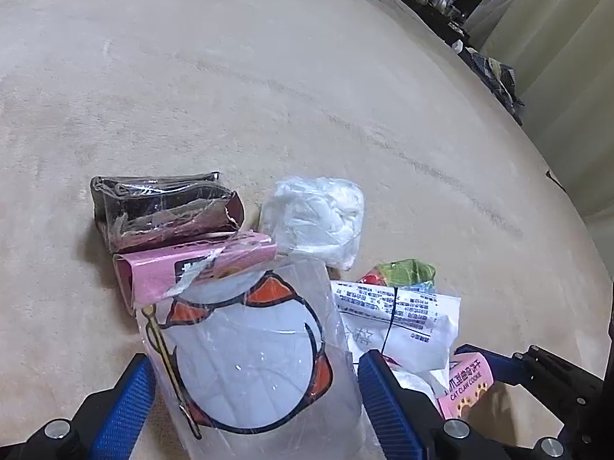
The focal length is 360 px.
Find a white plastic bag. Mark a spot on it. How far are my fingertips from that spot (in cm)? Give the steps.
Where the fingertips would meet: pixel (258, 363), depth ≈ 13.1 cm
White plastic bag: pixel (309, 216), depth ≈ 17.1 cm
Ahead = object depth − fingertip depth = 17.1 − 13.1 = 4.0 cm
Right of the fingertips ≈ 2.5 cm
Down from the fingertips ≈ -6.1 cm
Distance = √(ahead² + right² + down²) = √(4.0² + 2.5² + (-6.1)²) = 7.7 cm
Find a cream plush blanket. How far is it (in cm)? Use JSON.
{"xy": [133, 42], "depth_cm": 22.1}
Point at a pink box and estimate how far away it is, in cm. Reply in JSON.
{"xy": [149, 273], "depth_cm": 12.2}
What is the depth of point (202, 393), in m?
0.091
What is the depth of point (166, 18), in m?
0.263
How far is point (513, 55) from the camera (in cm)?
125.9
